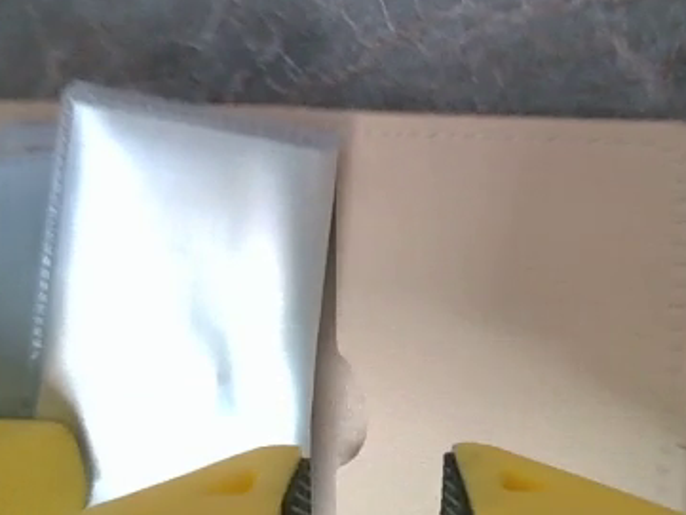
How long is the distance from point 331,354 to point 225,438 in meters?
0.023

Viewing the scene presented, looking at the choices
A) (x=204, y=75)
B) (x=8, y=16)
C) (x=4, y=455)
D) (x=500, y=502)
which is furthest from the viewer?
(x=8, y=16)

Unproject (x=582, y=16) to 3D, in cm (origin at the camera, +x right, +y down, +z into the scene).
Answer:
(3.7, -3.7, 11.0)

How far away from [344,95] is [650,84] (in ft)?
0.170

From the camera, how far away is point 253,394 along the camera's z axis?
0.432ft

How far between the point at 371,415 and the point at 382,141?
0.160ft

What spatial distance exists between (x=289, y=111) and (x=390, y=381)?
0.169 feet

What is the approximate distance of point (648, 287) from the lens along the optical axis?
11.3 cm

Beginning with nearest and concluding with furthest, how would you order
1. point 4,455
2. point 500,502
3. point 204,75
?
point 500,502 → point 4,455 → point 204,75

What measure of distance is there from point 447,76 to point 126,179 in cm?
5.5

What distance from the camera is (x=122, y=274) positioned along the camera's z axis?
4.92 inches

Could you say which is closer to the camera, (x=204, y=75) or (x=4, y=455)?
(x=4, y=455)

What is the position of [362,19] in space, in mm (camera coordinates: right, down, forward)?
(3, -41, 127)

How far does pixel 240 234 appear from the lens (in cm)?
12.4

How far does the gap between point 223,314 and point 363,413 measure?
3.1 cm

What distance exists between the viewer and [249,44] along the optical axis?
13.9cm

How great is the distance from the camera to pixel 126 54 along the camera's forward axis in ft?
0.503

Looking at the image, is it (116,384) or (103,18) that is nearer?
(116,384)

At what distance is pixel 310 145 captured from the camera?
4.96 inches

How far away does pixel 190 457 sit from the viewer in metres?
0.133

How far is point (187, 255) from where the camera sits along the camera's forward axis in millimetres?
124

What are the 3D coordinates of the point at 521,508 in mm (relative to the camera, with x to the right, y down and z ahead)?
(17, 24, 74)

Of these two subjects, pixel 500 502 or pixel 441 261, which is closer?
pixel 500 502
